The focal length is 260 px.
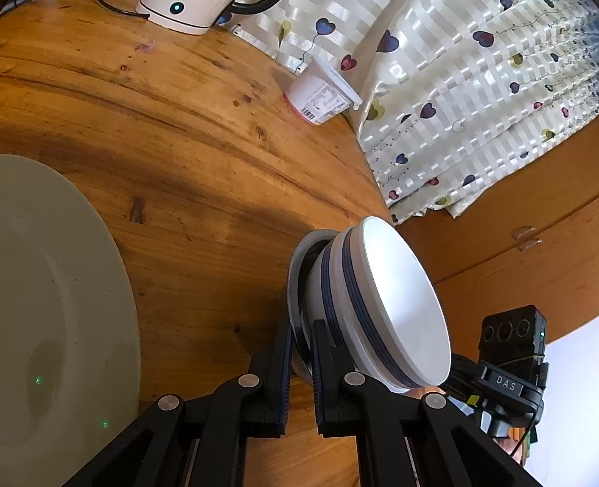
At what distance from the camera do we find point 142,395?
0.094 metres

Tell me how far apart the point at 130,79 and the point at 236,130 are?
12.6 centimetres

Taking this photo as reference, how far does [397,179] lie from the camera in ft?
3.210

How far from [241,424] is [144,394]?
0.235 ft

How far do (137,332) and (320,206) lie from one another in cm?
24.5

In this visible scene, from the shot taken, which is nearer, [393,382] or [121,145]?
[393,382]

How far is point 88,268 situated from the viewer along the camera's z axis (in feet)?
0.261

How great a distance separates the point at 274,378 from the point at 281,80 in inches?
19.91

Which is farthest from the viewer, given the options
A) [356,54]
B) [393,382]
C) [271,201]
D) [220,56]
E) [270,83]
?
[356,54]

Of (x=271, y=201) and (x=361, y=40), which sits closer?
(x=271, y=201)

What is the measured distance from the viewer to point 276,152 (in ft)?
0.939

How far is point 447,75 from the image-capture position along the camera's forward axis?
0.510 meters

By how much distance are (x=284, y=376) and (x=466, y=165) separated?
1.031 meters

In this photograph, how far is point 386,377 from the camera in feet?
0.372

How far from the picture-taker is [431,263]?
0.999 meters

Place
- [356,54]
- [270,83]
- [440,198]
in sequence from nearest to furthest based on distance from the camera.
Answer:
1. [270,83]
2. [356,54]
3. [440,198]

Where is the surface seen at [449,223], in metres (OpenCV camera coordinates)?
(0.633, -0.094, 0.970)

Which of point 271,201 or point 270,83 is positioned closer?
point 271,201

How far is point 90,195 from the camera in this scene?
0.115m

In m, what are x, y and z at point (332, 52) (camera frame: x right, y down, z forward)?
(0.082, -0.478, 0.521)

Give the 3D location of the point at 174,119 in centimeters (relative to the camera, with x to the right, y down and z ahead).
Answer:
(-10.9, -11.1, 19.2)

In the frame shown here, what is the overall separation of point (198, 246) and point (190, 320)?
0.049 m

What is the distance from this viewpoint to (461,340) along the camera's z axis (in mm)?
824
